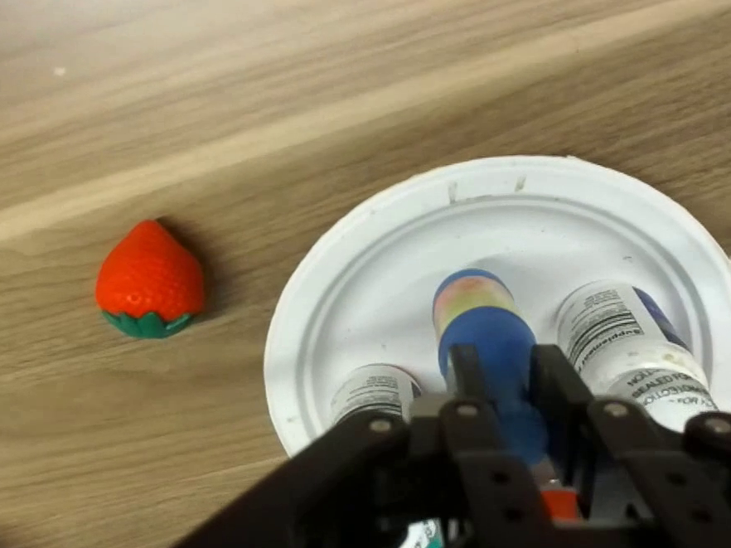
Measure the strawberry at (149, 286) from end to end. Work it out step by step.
Actual size ≈ 4.3 cm
Opposite edges: (112, 249), (186, 324)
Size in pixels = √((186 - 112)² + (324 - 249)²) = 105 px
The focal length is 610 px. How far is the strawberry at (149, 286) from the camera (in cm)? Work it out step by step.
Depth = focal length · actual size / size in pixels = 610 · 4.3 / 105 = 25.0 cm
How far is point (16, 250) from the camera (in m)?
0.279
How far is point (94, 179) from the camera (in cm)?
26.3
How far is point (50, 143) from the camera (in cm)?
25.7
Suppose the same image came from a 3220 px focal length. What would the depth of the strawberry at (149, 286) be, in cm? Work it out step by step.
Depth = focal length · actual size / size in pixels = 3220 · 4.3 / 105 = 131.9 cm
